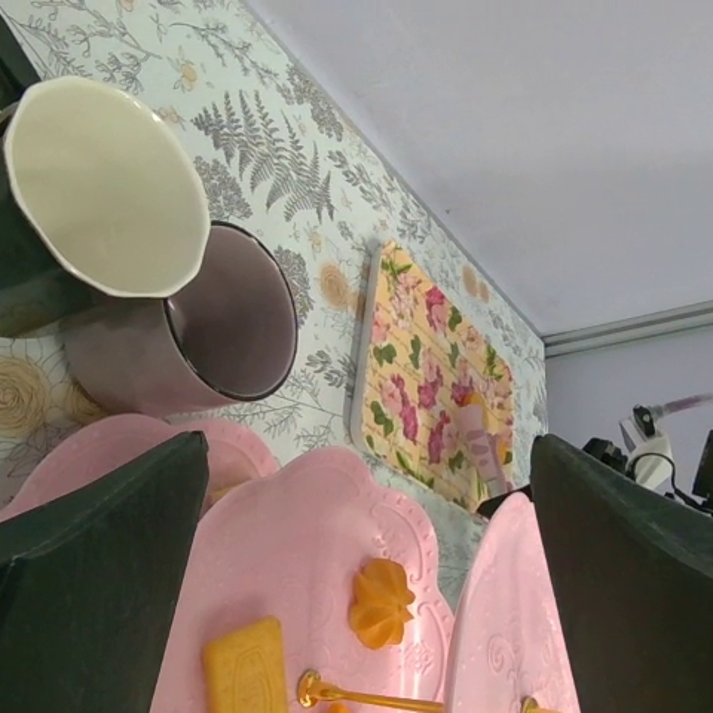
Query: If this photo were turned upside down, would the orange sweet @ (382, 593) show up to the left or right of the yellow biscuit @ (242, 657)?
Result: Left.
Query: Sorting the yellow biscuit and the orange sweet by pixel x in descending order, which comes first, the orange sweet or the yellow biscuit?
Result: The orange sweet.
